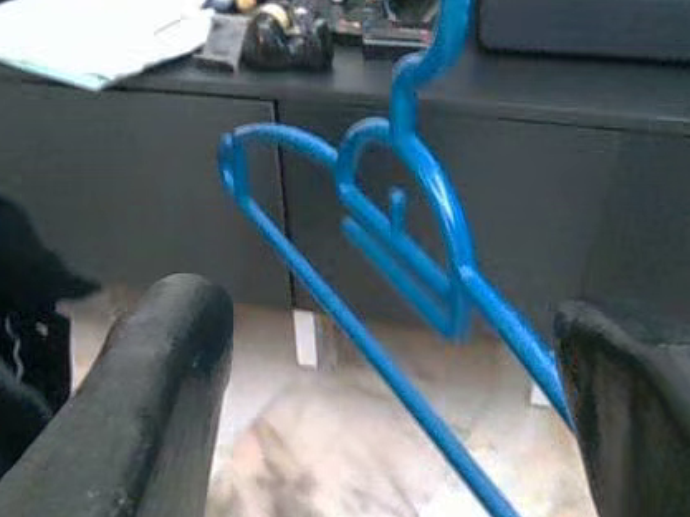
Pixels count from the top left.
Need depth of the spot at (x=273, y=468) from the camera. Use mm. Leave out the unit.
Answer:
1011
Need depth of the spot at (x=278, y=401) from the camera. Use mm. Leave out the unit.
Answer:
1117
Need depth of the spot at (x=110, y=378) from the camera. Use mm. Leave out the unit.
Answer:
70
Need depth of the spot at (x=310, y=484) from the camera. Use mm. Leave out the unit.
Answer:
987
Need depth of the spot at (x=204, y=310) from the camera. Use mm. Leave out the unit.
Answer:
88
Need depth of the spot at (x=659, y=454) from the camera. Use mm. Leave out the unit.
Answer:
70
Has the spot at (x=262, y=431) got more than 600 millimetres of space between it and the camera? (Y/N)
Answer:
Y
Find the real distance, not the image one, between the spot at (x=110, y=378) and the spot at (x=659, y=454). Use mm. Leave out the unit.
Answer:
58
